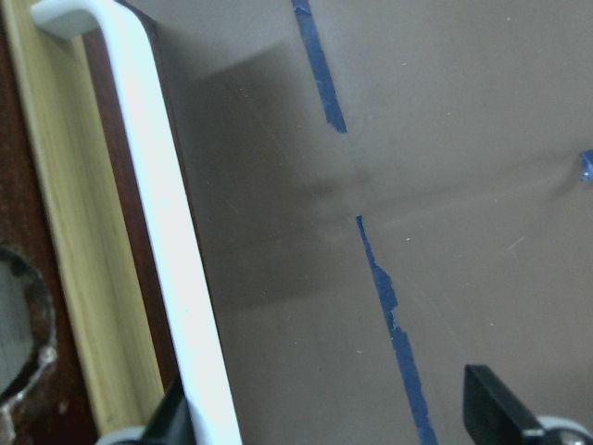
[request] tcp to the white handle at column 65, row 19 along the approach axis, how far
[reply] 6 millimeters.
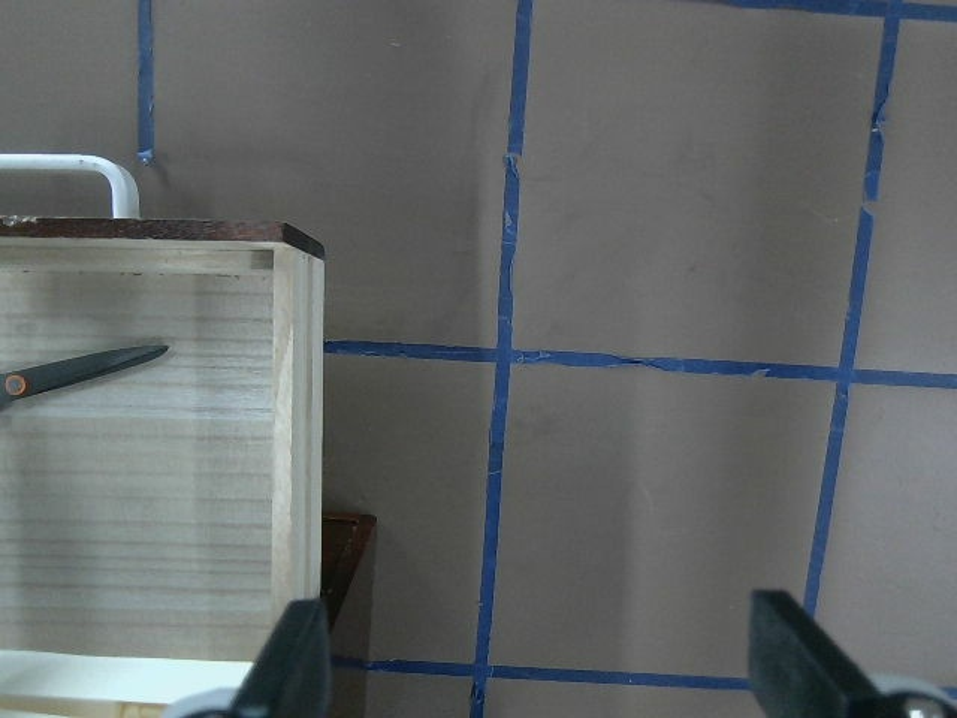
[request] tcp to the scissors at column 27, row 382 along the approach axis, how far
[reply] 213 millimeters.
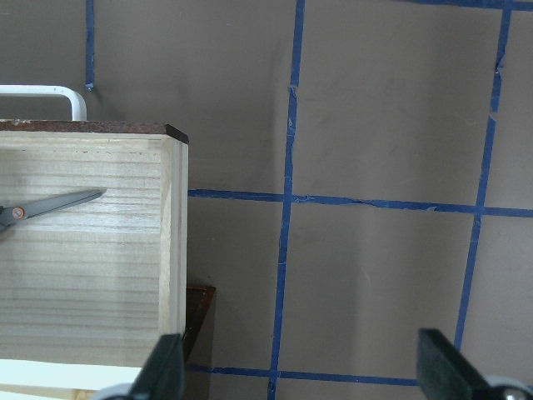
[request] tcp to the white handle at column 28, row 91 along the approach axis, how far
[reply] 185 millimeters.
